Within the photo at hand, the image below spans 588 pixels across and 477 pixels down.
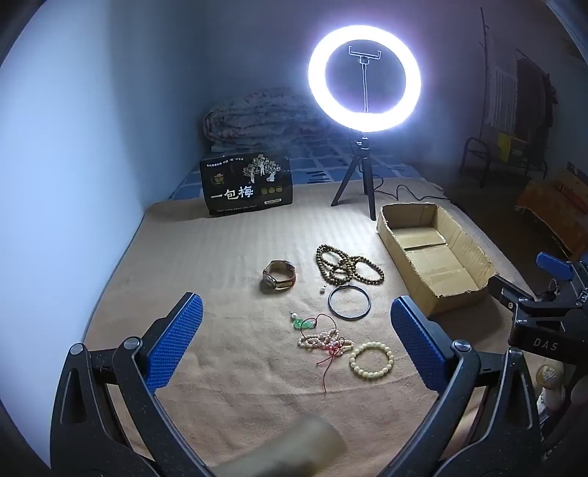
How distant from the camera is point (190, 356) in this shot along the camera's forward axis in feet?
0.902

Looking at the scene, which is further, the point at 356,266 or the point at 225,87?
the point at 225,87

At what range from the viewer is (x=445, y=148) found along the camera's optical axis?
160.0cm

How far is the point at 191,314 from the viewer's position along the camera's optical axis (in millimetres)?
95

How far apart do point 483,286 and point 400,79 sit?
470 mm

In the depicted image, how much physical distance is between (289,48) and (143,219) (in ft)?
4.211

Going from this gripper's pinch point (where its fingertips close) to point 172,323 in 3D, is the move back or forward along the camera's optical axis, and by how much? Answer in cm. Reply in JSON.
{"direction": "back", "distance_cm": 5.2}

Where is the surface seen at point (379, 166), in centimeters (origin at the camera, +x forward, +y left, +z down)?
(88.1, -35.8, -27.6)

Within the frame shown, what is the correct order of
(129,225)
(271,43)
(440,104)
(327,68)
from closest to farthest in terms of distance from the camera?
(327,68)
(129,225)
(271,43)
(440,104)

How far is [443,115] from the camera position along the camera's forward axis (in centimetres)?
144.5

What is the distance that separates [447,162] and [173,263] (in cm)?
219.1

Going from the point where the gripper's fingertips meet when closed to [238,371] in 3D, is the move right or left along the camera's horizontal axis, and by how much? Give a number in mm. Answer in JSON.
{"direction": "left", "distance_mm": 77}

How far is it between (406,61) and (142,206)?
828mm

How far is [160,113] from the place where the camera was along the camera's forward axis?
26.12 inches

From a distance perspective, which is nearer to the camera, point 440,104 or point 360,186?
point 360,186

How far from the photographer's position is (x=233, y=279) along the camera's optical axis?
0.404 m

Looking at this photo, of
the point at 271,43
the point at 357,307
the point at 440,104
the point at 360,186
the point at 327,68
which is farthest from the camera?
the point at 440,104

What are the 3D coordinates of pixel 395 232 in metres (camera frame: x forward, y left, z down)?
(0.477, -0.229, 0.003)

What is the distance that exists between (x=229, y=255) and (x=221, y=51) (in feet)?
4.414

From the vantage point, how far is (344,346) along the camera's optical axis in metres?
0.284

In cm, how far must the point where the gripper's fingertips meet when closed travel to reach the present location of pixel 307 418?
21.0

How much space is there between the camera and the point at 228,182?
55.5 centimetres

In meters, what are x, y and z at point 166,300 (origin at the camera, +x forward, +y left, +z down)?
(0.359, 0.239, 0.130)

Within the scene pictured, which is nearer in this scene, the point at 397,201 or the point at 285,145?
the point at 397,201

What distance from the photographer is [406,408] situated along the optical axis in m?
0.195

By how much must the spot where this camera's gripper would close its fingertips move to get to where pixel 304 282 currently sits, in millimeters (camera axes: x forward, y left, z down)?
(262, -18, 56)

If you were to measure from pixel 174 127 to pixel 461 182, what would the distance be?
78.51 inches
